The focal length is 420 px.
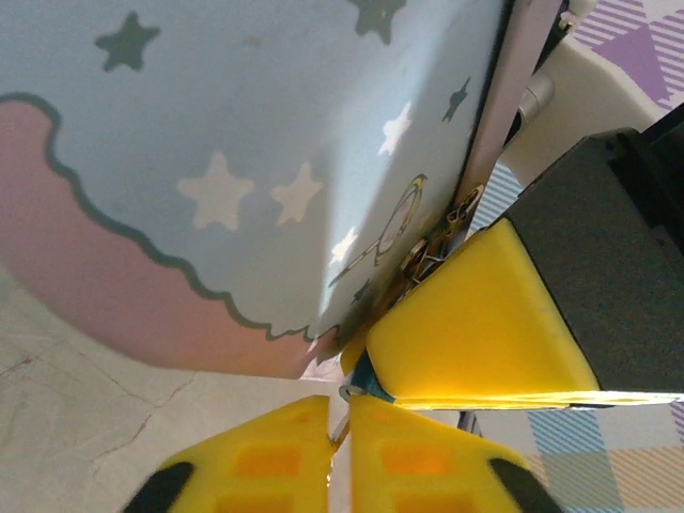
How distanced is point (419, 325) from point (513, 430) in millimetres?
653

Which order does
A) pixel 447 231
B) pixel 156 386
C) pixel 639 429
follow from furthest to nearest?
pixel 639 429, pixel 156 386, pixel 447 231

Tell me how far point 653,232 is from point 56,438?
19.0 cm

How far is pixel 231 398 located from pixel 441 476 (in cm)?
18.3

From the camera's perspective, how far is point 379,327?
0.09m

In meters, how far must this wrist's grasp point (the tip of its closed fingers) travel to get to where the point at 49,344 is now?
0.12

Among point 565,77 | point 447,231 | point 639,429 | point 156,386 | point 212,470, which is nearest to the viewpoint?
point 212,470

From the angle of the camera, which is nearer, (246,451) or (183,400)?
(246,451)

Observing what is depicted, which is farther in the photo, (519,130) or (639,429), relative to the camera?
(639,429)

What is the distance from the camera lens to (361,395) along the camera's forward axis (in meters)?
0.09

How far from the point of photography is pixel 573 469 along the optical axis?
1.996 ft

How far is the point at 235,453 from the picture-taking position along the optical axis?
68mm

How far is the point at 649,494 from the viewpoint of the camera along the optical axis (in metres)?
0.57

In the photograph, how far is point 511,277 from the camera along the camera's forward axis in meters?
0.08

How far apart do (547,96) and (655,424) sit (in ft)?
2.03

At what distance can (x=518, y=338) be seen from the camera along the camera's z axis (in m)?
0.08

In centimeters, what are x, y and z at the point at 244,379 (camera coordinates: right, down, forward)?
(-5.2, 6.9, 23.6)

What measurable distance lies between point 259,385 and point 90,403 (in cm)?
10.0

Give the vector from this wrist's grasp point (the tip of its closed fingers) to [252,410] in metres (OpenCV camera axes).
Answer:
(-0.048, 0.051, 0.143)

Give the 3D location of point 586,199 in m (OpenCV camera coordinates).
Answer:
(0.053, -0.012, 0.087)

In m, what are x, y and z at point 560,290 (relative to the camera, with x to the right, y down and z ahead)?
(0.042, 0.006, 0.078)

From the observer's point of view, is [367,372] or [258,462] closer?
[258,462]

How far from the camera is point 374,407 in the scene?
82mm

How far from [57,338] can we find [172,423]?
6.4 centimetres

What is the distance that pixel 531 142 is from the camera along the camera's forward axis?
150mm

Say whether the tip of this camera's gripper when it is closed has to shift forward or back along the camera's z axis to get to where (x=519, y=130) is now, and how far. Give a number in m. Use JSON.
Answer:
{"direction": "forward", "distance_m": 0.053}

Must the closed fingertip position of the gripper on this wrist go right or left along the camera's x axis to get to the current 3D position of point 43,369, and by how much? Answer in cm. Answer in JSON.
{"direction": "left", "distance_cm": 10.6}
